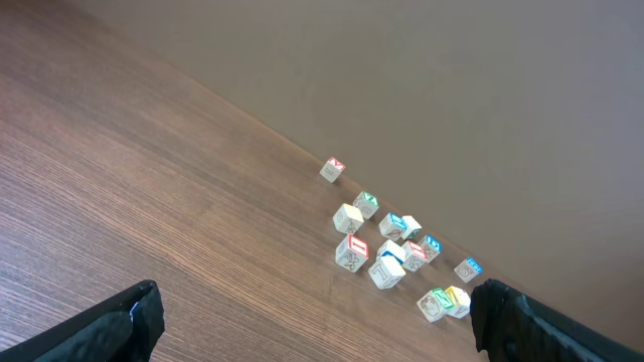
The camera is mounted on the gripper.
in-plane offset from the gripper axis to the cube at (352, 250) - 3.6 cm to the right, 18.1 cm down.
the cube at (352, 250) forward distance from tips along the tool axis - 25.3 cm.
